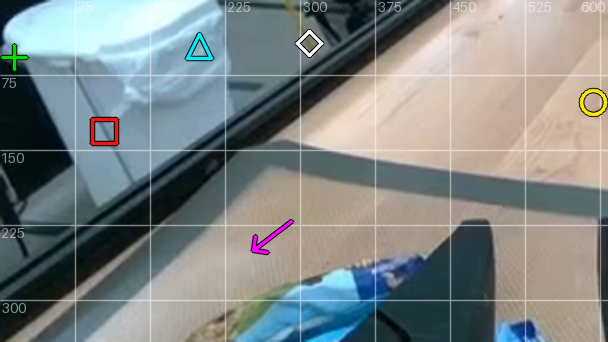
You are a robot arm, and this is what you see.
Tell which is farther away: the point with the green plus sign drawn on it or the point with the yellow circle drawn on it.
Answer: point with the green plus sign drawn on it
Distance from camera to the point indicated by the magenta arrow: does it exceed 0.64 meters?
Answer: No
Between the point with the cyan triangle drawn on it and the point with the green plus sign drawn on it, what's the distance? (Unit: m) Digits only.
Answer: 0.39
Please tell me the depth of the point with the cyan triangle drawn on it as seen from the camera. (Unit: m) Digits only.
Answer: 1.73
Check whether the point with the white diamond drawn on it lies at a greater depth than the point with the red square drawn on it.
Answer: Yes
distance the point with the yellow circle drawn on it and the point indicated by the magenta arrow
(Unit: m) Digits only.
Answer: 0.24
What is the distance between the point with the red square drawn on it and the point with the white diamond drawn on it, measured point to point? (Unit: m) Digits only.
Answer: 1.06
